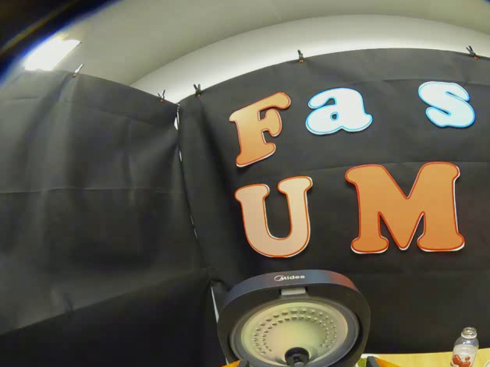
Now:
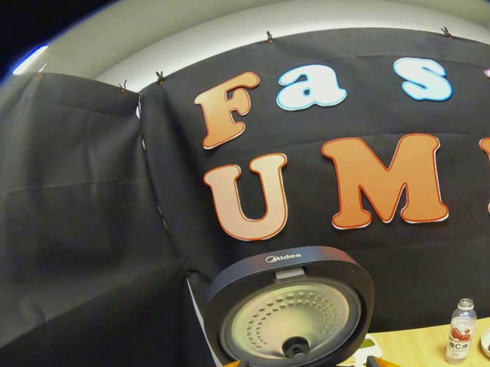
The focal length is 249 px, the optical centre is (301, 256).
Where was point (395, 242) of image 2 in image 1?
[411, 269]
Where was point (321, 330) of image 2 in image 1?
[321, 344]
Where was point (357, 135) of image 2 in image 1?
[380, 162]
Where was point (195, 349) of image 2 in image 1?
[210, 349]
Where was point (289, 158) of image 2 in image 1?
[314, 182]
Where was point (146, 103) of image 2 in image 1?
[184, 115]
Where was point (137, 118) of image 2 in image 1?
[175, 130]
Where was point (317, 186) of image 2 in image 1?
[339, 210]
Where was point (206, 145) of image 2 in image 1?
[238, 163]
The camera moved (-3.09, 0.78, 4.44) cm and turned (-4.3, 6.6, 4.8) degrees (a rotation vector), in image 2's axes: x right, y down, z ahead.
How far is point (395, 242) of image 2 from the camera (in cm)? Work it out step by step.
Match in image 1: (411, 269)
Lens distortion: too large to triangulate
Depth ≈ 71.5 cm
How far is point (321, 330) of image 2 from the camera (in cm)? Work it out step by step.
Match in image 1: (321, 344)
Lens distortion: too large to triangulate
Depth ≈ 36.7 cm
